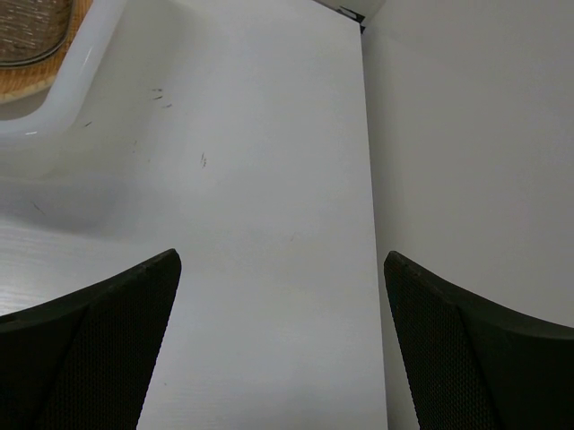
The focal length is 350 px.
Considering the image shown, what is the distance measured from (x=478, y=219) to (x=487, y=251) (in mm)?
35

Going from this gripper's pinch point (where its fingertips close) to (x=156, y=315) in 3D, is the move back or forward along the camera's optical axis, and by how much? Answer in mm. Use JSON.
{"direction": "back", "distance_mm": 25}

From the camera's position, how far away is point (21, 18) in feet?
1.096

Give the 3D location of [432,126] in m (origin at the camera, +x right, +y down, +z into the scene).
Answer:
(0.175, -0.109, 0.445)

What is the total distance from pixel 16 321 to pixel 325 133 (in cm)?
44.8

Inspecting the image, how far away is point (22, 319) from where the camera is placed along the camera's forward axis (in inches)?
3.01

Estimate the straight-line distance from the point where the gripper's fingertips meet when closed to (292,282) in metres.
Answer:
0.244

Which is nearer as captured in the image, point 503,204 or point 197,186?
point 503,204

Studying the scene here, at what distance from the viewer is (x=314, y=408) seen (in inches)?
13.67

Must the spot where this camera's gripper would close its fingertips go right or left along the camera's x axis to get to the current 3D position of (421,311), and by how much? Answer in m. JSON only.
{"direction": "right", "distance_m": 0.043}

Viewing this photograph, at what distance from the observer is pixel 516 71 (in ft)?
1.137

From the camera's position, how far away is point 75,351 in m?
0.079

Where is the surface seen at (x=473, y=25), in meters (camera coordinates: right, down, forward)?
(0.210, -0.221, 0.411)

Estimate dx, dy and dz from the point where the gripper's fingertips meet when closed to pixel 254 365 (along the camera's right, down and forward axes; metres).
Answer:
(-0.033, 0.129, 0.188)

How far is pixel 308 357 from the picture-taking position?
364 mm

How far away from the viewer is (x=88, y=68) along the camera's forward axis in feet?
0.800

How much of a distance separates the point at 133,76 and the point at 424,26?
399 millimetres

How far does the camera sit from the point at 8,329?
2.65 inches

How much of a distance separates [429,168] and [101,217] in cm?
36.8

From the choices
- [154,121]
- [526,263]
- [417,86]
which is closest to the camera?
[526,263]

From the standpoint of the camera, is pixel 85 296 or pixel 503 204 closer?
pixel 85 296

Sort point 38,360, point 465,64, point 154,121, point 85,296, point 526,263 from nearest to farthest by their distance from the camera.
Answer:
point 38,360
point 85,296
point 526,263
point 154,121
point 465,64

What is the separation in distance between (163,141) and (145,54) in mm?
118

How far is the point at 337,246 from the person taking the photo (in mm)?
430

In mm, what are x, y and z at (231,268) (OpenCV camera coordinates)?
(-65, 57, 362)

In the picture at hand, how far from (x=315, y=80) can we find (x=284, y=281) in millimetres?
309

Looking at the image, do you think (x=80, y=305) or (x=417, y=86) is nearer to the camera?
(x=80, y=305)
